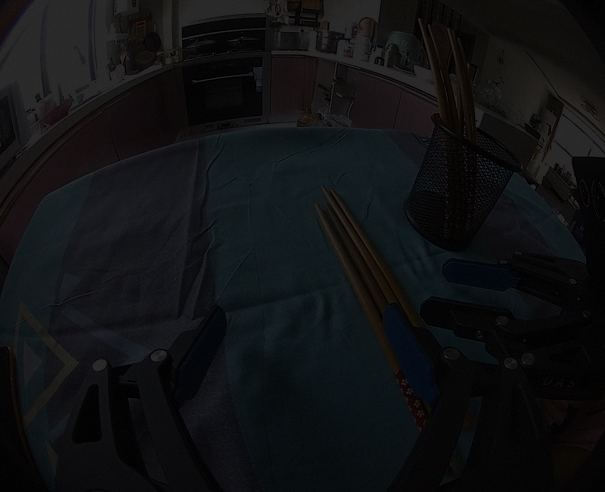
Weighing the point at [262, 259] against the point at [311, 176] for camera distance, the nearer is the point at [262, 259].
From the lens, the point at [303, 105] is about 201.6 centimetres away.
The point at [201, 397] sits 9.2 centimetres from the camera.
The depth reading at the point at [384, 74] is 79.9 centimetres.
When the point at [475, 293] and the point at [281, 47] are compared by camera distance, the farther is the point at [281, 47].
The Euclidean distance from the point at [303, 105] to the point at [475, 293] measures 235.9 centimetres.
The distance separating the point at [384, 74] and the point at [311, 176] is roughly 97.6 centimetres.
